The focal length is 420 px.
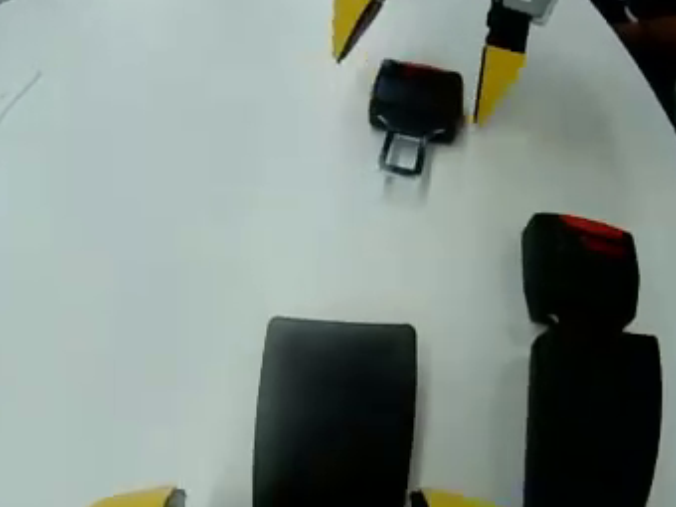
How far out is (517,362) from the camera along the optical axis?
159mm

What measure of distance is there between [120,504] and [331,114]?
0.718 ft

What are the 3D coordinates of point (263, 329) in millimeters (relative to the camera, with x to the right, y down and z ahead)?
(-30, 31, 168)

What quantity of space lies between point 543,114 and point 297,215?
0.588 feet

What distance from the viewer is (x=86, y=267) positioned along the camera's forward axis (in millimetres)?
185

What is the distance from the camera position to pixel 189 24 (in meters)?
0.32

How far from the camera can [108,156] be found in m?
0.23

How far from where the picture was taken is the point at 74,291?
0.584 ft

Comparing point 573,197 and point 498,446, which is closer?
point 498,446

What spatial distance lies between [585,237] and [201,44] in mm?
296

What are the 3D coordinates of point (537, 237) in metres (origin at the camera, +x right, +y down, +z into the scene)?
(0.083, -0.008, 0.162)

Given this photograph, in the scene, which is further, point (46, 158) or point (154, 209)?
point (46, 158)

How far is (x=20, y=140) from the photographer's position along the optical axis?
0.25 metres

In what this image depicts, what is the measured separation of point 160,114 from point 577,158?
0.26 metres

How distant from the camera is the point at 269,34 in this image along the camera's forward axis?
296mm

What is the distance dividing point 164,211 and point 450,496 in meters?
0.18

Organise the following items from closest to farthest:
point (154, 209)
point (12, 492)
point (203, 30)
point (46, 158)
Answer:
1. point (12, 492)
2. point (154, 209)
3. point (46, 158)
4. point (203, 30)

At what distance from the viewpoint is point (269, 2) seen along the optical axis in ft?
1.09

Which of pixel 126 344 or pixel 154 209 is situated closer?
pixel 126 344

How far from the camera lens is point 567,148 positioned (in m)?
0.23

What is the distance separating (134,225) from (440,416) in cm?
17.0

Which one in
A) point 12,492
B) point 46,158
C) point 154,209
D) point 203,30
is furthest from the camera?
point 203,30

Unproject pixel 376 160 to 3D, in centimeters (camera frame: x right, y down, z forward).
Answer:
(2.1, -4.9, 21.7)
